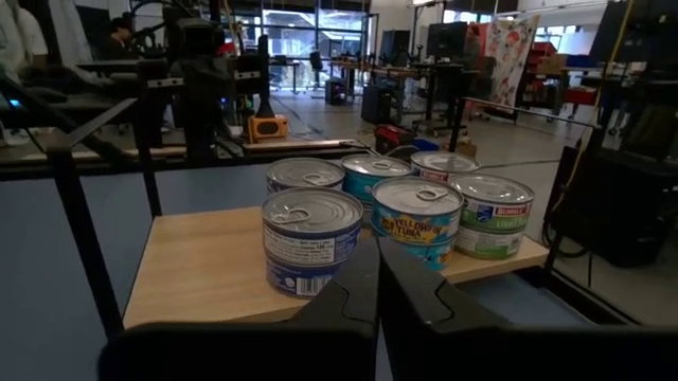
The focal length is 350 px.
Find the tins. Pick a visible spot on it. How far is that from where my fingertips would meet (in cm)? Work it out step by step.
Where the fingertips would meet: at (375, 251), depth: about 10.9 cm
Tins: at (397, 216), depth: about 29.6 cm
Forward = object depth - fingertip depth = 29.6 - 10.9 = 18.7 cm
Right of the fingertips: about 3.8 cm
Down from the fingertips: about 0.2 cm
Straight-line distance = sqrt(forward^2 + right^2 + down^2) = sqrt(18.7^2 + 3.8^2 + 0.2^2) = 19.1 cm
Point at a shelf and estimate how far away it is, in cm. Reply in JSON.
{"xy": [201, 259], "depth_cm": 32.0}
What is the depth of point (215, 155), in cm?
70.1
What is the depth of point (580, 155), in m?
1.968
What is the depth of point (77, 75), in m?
1.161
